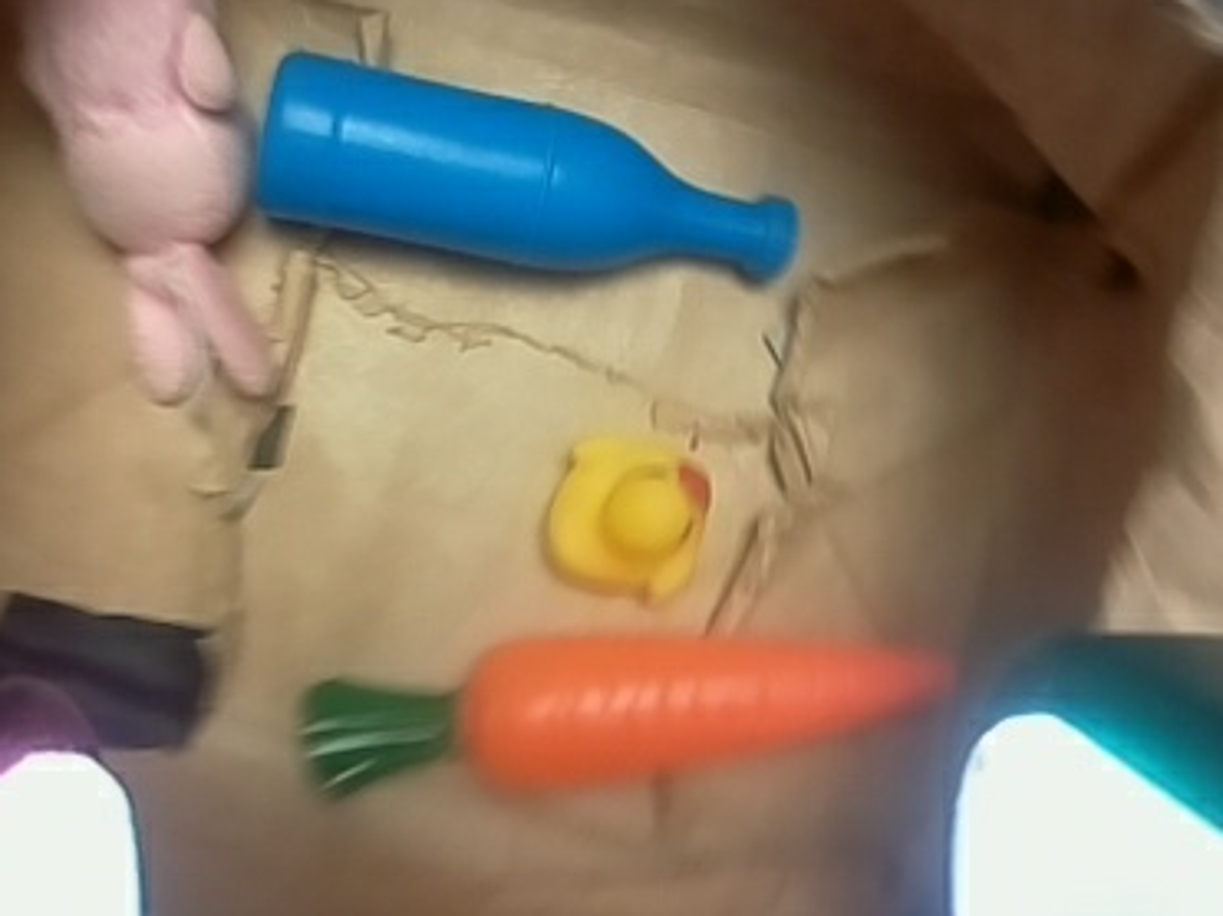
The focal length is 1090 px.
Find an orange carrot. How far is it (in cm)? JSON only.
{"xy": [631, 713], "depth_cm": 20.9}
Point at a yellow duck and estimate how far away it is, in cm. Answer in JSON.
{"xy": [631, 518], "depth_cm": 21.2}
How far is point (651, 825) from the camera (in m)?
0.22
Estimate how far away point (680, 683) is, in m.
0.21
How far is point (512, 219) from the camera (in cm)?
21.2
